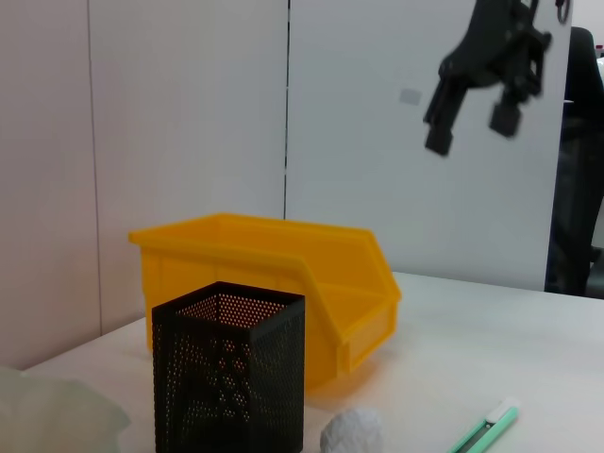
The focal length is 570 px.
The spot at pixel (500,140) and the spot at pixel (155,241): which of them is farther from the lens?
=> spot at pixel (500,140)
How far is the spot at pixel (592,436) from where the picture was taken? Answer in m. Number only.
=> 0.420
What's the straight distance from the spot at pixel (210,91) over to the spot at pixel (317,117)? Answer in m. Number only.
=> 0.213
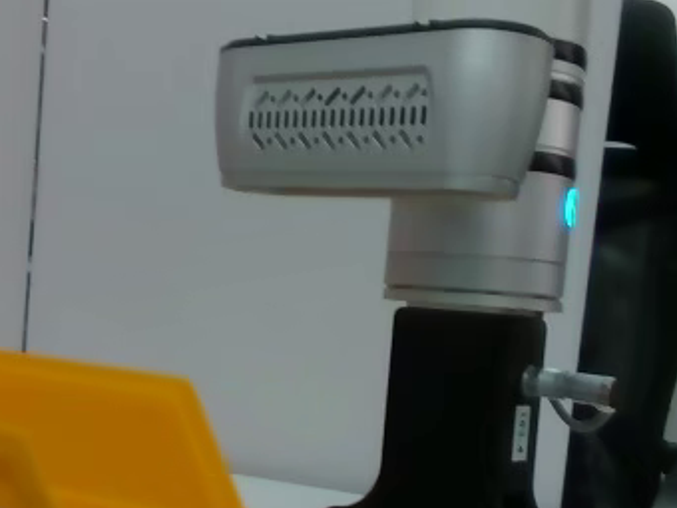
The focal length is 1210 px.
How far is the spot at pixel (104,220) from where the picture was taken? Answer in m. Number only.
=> 0.867
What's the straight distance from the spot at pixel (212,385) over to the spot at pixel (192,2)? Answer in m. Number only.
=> 0.269
